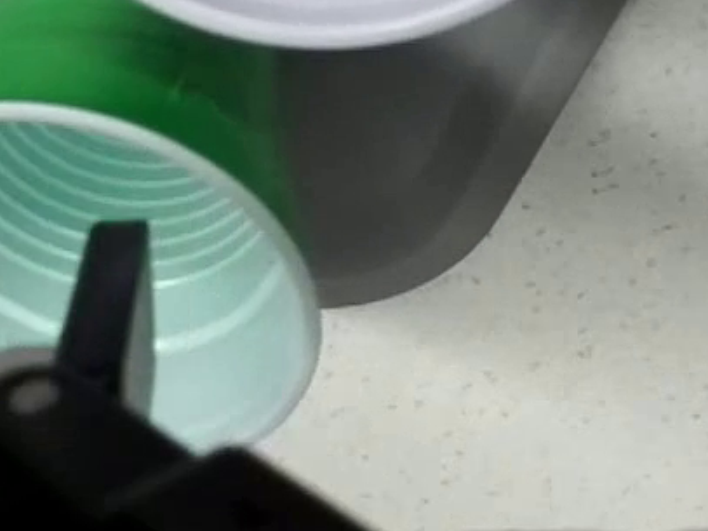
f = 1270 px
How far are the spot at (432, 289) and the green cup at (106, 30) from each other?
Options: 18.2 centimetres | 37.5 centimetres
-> 18.2 centimetres
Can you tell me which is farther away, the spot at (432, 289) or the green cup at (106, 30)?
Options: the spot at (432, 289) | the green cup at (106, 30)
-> the spot at (432, 289)
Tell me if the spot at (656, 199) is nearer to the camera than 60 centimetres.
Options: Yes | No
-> Yes
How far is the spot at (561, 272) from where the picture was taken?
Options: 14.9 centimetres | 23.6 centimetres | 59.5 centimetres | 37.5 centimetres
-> 37.5 centimetres
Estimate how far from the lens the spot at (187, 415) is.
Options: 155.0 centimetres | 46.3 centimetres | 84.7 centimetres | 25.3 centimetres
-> 25.3 centimetres
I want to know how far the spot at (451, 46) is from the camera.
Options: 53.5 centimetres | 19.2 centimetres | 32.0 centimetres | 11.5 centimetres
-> 32.0 centimetres
